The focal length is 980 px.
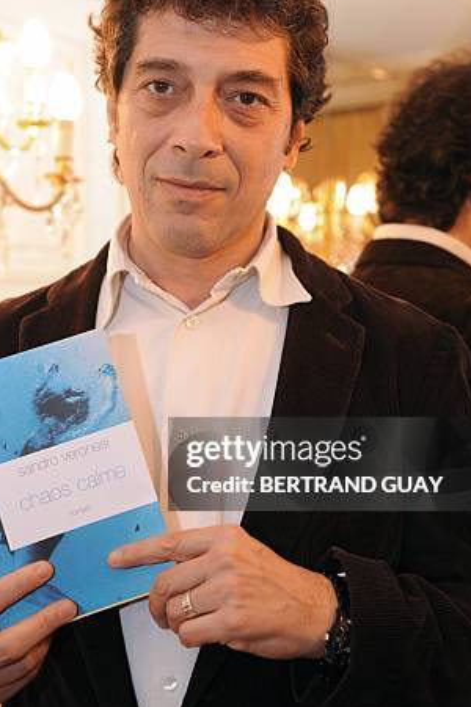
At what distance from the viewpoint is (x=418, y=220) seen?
152cm

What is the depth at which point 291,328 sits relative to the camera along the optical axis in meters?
1.01

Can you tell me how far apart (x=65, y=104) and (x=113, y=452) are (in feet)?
3.71

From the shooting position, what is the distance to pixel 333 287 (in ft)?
3.46

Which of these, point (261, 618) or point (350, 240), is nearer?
point (261, 618)

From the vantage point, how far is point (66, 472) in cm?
87

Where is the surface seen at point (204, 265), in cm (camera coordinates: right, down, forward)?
(-3, -9, 104)

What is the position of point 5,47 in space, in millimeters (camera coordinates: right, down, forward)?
(-461, -614, 1948)

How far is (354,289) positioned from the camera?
1.07 metres

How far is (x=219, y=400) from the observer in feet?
3.26

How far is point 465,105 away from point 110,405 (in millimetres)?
909

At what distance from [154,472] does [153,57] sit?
0.41 m

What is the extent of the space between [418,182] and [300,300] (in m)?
0.58

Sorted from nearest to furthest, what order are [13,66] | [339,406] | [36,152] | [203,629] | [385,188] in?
[203,629]
[339,406]
[385,188]
[36,152]
[13,66]

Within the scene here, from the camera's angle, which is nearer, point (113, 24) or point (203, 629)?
point (203, 629)

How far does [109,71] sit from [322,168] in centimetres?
236

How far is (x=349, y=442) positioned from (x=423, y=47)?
333 cm

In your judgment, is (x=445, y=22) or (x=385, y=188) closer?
(x=385, y=188)

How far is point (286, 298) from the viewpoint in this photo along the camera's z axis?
1028 mm

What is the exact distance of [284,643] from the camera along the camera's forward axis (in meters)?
0.84

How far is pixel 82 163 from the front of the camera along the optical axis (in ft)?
8.10

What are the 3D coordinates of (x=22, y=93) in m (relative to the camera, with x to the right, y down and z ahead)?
(-0.50, -0.62, 2.30)

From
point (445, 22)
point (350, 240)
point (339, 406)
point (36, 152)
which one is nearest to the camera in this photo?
point (339, 406)
